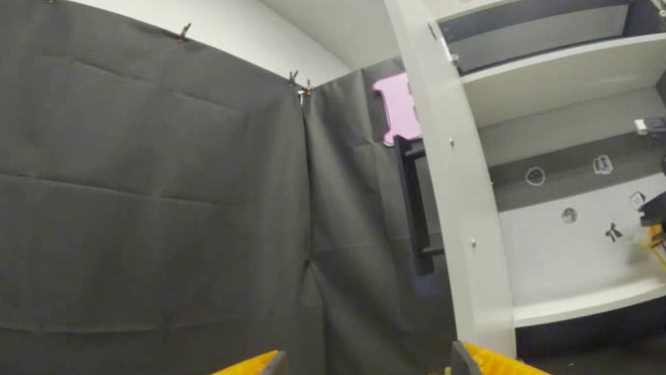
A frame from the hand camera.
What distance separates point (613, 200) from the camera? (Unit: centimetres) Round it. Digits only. 51
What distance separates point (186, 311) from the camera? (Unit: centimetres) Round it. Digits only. 78
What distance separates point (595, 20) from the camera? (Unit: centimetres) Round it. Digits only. 46
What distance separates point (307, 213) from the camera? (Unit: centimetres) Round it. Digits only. 129
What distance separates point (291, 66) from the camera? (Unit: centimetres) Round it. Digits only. 227
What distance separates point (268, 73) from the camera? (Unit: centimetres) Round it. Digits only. 143
